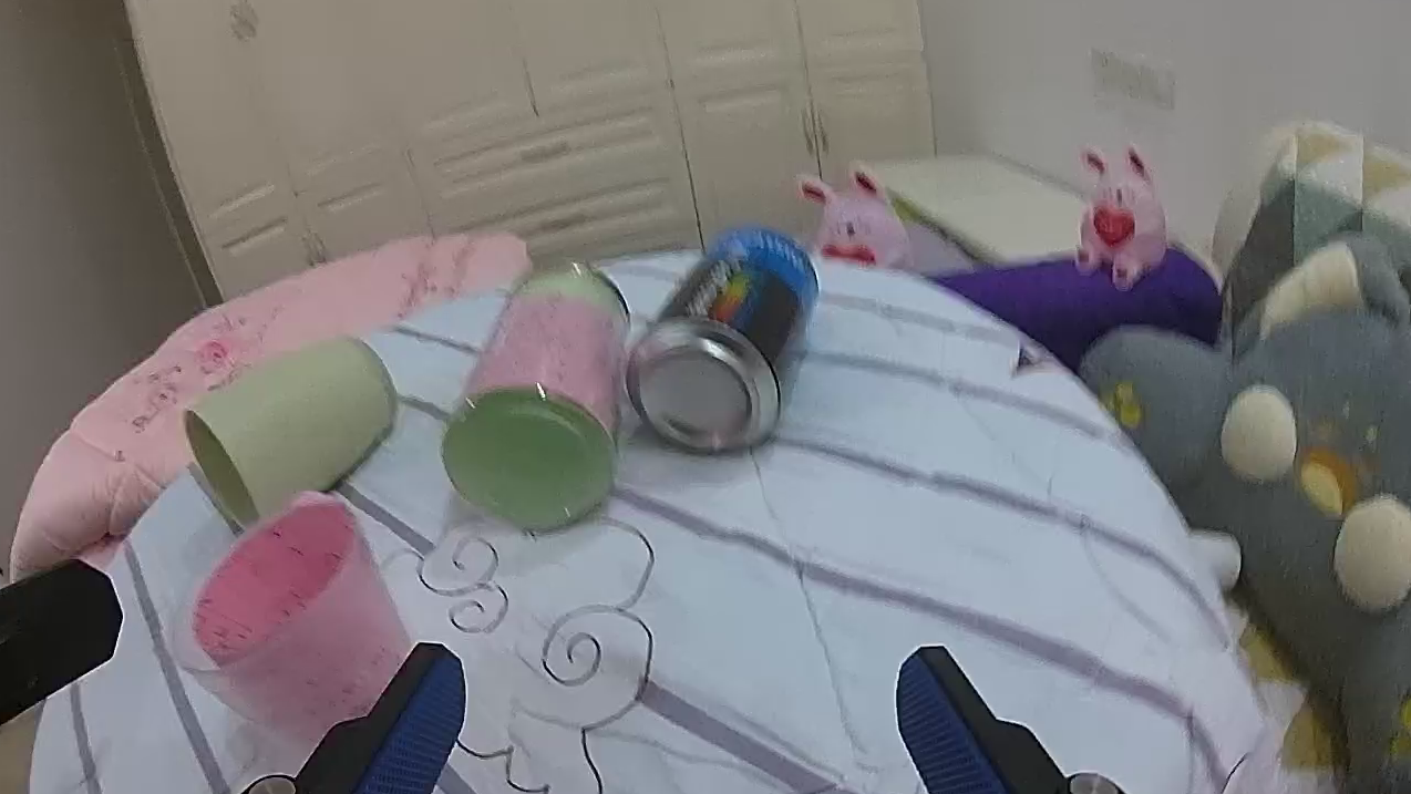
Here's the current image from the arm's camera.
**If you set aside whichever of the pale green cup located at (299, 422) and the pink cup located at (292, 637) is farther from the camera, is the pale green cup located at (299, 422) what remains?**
no

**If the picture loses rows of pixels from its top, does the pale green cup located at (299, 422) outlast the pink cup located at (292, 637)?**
no

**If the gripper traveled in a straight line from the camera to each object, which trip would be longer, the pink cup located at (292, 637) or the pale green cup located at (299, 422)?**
the pale green cup

